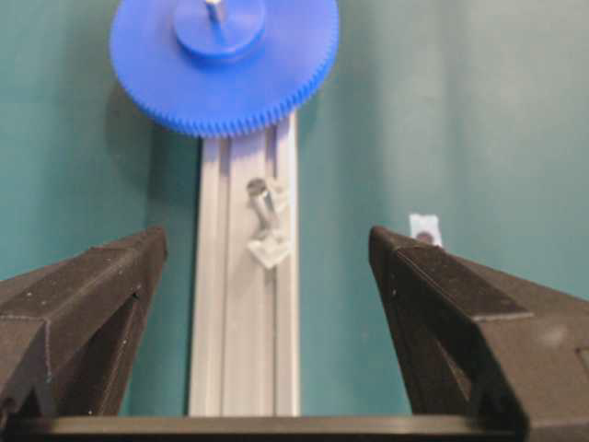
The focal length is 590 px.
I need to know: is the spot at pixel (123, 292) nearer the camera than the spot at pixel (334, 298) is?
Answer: Yes
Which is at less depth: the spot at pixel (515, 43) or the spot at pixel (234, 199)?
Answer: The spot at pixel (234, 199)
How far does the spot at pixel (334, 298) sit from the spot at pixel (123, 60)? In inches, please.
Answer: 8.3 inches
